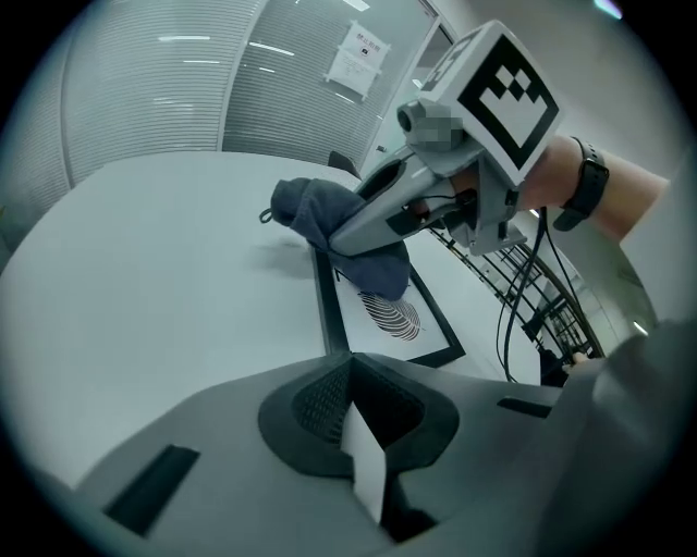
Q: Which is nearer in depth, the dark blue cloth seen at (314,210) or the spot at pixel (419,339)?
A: The dark blue cloth seen at (314,210) is the nearer one.
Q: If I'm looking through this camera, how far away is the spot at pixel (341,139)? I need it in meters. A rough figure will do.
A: 1.03 meters from the camera.
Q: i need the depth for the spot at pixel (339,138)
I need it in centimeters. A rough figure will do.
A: About 102 centimeters from the camera.
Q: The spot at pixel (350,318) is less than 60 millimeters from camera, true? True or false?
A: false
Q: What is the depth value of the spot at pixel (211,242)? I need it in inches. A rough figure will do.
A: It's roughly 5 inches from the lens.
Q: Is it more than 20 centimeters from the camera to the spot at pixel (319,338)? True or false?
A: false
